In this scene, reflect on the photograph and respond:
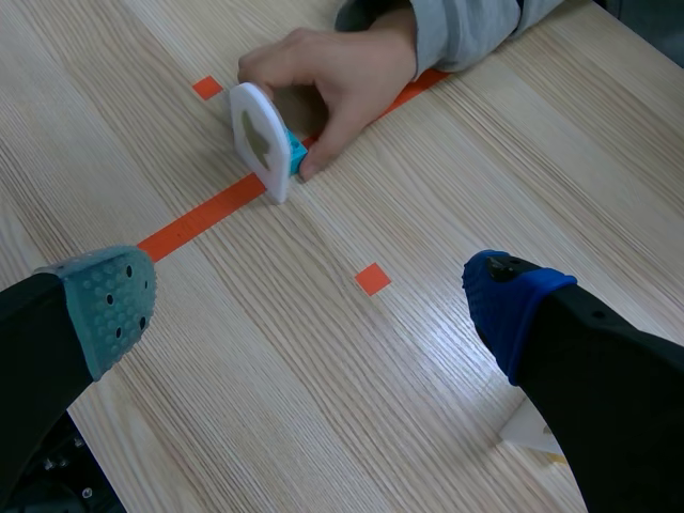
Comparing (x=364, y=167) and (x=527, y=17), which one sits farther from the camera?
(x=527, y=17)

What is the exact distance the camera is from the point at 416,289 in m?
0.31

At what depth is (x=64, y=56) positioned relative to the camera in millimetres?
355

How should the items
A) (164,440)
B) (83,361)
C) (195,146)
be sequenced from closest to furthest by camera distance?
1. (83,361)
2. (164,440)
3. (195,146)

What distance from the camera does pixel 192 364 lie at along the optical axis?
0.904 feet

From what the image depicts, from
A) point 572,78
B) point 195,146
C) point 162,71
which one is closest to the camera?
point 195,146

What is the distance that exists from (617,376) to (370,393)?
8.93 inches

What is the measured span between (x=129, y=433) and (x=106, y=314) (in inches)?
8.09

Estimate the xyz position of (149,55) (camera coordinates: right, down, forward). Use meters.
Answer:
(-0.175, -0.175, 0.363)

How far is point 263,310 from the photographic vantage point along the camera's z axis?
29.3cm

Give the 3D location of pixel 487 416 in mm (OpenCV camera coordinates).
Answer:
(95, 110, 281)

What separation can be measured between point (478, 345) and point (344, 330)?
0.316 ft

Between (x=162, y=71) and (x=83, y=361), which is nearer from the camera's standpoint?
(x=83, y=361)

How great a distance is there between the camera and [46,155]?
1.049 feet

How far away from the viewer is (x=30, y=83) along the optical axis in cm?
34.2

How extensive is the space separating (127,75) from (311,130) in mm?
166

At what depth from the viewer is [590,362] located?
0.07 metres

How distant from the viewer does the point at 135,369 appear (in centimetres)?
27.1

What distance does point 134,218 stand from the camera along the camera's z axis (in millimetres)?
308

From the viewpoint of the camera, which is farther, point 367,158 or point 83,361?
point 367,158

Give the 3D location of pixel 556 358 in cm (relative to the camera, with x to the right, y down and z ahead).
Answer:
(4.2, 2.1, 8.3)

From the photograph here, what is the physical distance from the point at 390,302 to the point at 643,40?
395mm

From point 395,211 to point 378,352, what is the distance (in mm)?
111
